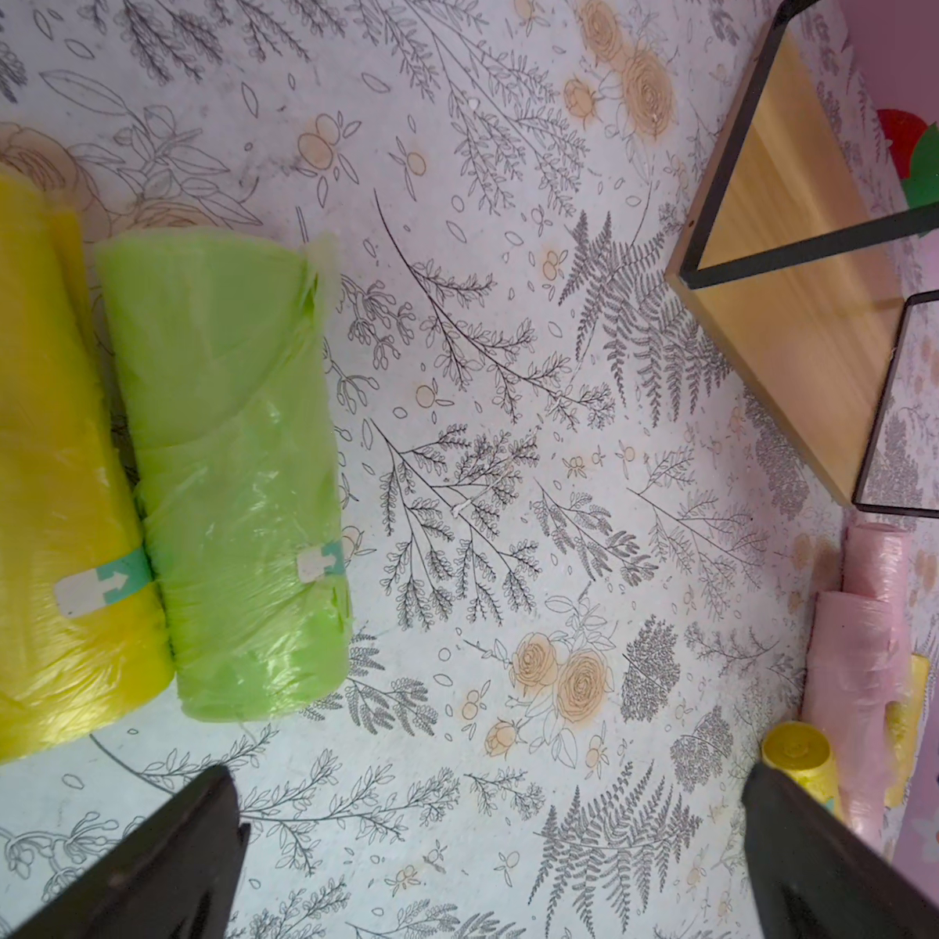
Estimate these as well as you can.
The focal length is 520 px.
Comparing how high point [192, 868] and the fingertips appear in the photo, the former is lower.
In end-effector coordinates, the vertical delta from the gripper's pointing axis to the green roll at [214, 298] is 2.6 inches up.
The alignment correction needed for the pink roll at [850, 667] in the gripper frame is 10.8 inches right and 8.4 inches down.
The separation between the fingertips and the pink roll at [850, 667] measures 16.7 inches.
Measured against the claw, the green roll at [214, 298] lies left.
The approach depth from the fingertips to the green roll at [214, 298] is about 3.4 inches.
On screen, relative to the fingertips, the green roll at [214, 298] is higher.
